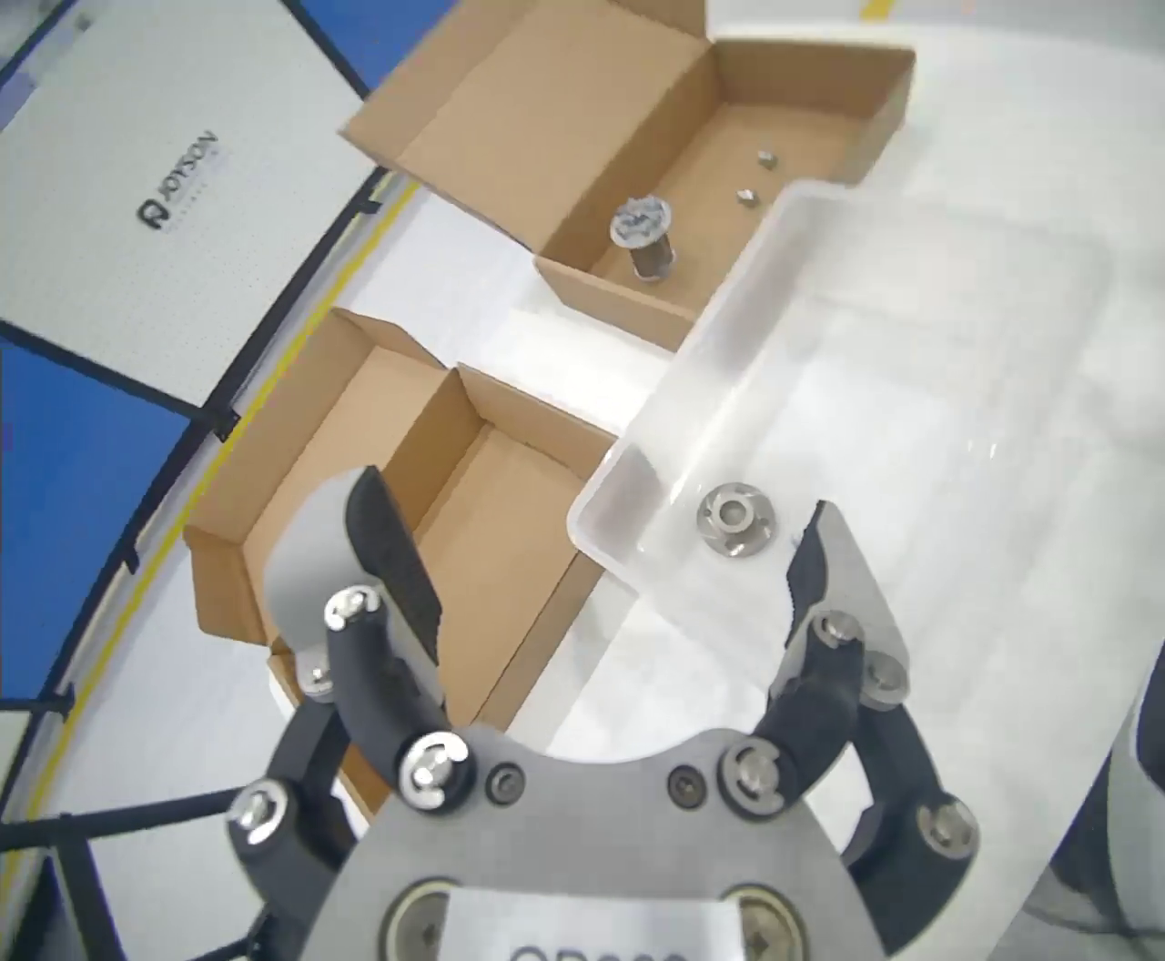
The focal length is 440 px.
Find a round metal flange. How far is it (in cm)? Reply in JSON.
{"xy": [735, 519], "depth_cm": 31.3}
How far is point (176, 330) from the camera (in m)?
1.346
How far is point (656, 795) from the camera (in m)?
0.058
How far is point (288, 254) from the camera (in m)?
1.519
